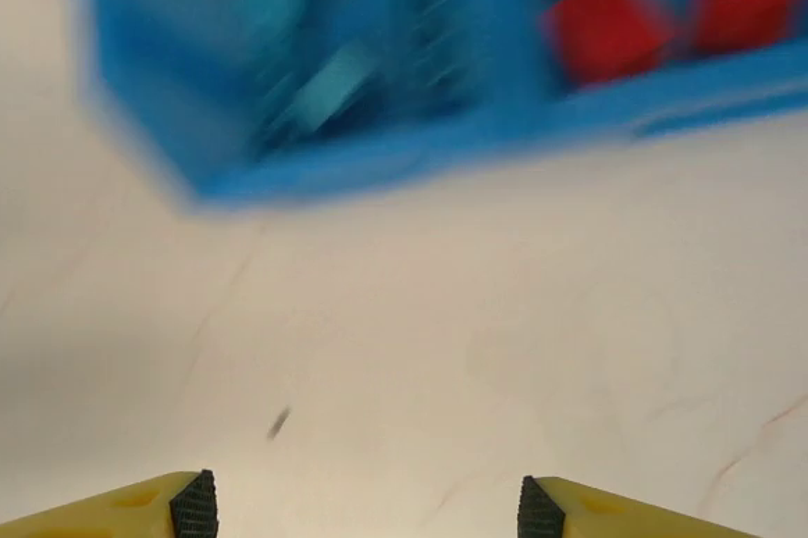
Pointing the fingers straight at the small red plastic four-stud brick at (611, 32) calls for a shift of 9.7 cm to the right and 7.2 cm up.
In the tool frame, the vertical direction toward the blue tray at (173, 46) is up.
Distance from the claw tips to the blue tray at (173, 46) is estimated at 23.3 cm.
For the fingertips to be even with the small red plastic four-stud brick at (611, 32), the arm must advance 17.5 cm.
